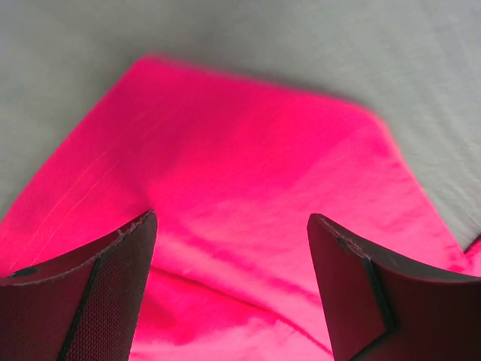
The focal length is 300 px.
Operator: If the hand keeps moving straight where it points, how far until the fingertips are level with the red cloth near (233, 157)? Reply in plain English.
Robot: Estimated 1.1 inches.
